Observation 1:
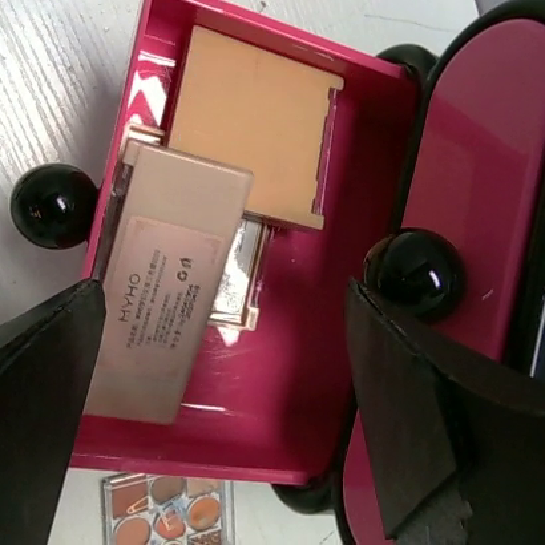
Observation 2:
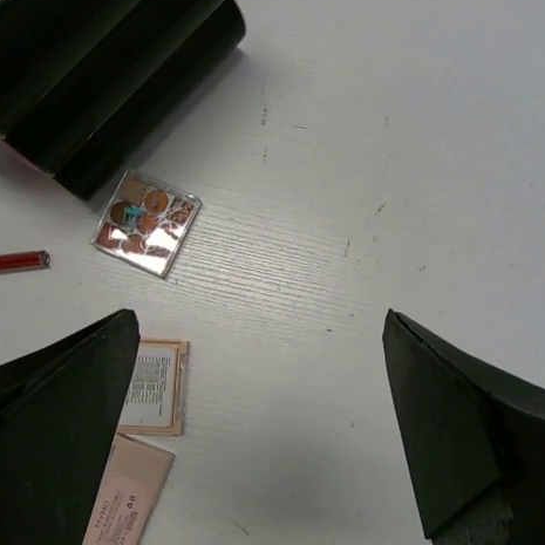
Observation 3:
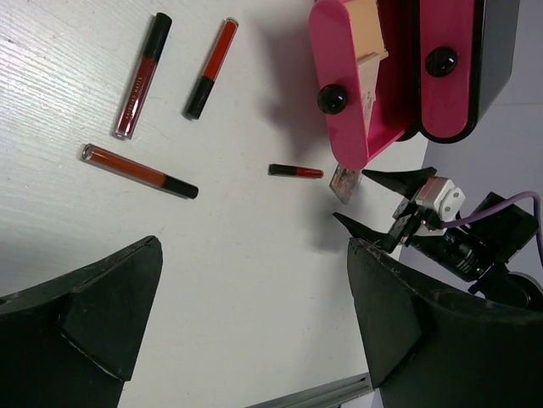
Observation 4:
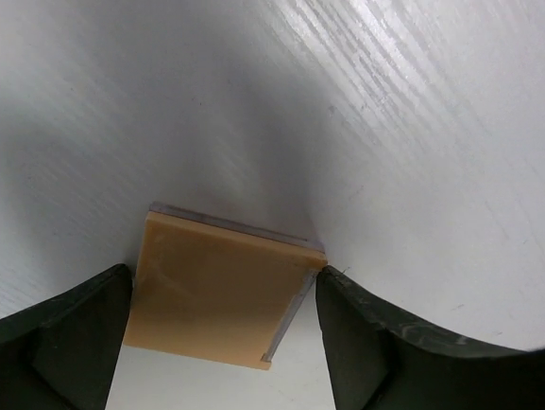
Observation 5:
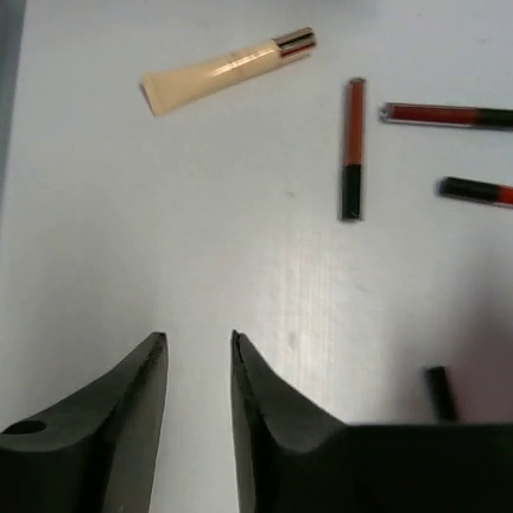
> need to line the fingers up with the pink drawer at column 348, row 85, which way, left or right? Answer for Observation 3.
Right.
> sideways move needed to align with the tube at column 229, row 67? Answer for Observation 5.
Right by 1.3 cm.
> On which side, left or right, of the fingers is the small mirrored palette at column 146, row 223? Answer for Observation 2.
Left.
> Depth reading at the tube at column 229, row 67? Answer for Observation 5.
Around 33.6 cm.
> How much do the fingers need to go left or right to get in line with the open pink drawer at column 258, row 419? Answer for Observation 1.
Right by 1.2 cm.
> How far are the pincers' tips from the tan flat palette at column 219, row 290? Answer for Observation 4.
Around 1.1 cm.
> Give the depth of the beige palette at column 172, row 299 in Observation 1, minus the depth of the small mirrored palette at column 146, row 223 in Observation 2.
-18.0 cm.
